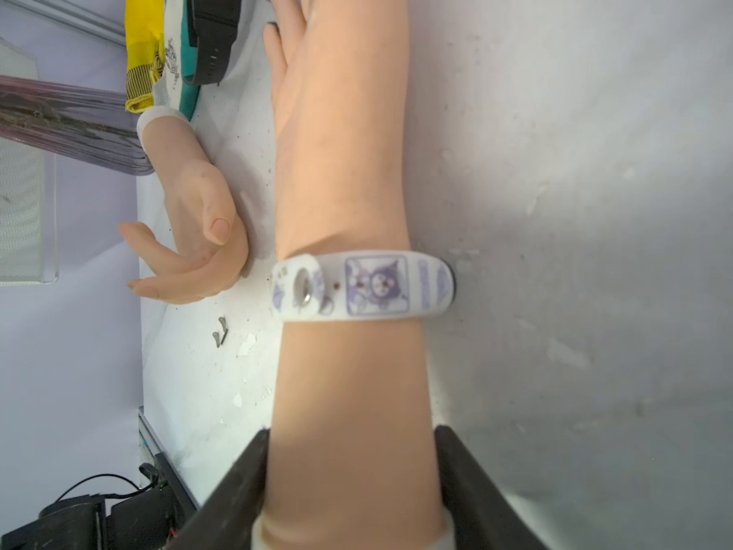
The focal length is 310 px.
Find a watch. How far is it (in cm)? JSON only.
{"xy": [363, 286], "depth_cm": 7.7}
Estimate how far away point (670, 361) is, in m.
0.07
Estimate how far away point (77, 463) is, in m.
0.58
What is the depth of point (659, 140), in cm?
6.8
